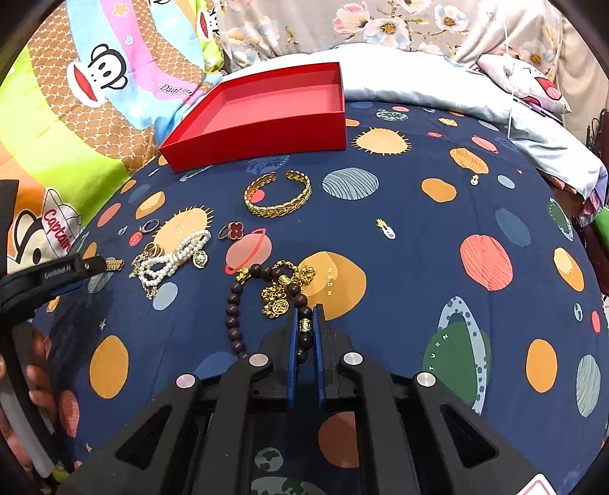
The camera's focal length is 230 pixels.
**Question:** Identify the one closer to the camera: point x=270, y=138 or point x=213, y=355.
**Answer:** Point x=213, y=355.

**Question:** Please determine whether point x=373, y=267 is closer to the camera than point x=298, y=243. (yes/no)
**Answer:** Yes.

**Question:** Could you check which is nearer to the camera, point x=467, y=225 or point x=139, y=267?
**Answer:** Point x=467, y=225.

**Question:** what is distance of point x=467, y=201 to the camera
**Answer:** 16.6 cm.

